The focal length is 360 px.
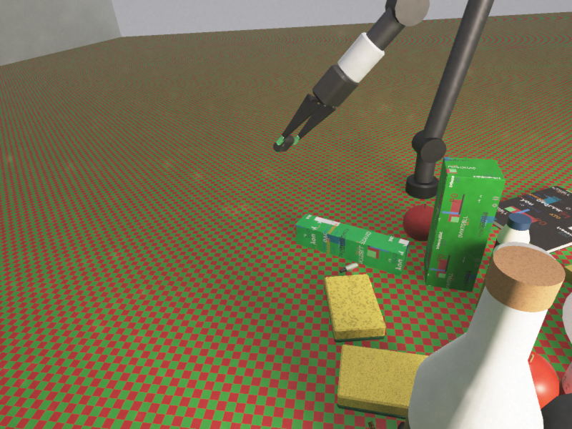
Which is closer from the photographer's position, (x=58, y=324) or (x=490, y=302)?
(x=490, y=302)

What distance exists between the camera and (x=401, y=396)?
0.40m

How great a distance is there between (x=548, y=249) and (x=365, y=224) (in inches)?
12.47

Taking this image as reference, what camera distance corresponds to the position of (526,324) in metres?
0.17

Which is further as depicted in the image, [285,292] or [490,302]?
[285,292]

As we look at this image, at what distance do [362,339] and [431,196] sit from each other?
17.02 inches

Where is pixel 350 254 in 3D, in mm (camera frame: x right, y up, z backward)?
(115, -71, -633)

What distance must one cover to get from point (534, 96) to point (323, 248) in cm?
129.0

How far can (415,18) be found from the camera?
0.56 metres

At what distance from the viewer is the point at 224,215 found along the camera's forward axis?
798 mm

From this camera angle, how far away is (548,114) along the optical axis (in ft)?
4.01

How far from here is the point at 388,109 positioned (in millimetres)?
1381

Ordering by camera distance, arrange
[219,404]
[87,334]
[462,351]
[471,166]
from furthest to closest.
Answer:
1. [87,334]
2. [471,166]
3. [219,404]
4. [462,351]

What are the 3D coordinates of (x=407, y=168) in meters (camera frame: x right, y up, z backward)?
(0.322, 0.122, -0.939)

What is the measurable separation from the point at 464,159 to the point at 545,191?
1.345ft

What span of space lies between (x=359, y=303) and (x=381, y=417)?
0.498ft

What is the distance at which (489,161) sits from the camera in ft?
1.64

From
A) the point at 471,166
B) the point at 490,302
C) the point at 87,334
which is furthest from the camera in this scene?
the point at 87,334

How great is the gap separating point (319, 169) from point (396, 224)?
308 millimetres

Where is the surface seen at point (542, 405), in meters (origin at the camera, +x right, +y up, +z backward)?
(0.269, -0.200, -0.373)

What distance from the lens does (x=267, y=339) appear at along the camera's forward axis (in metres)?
0.51

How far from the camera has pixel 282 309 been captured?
555 millimetres
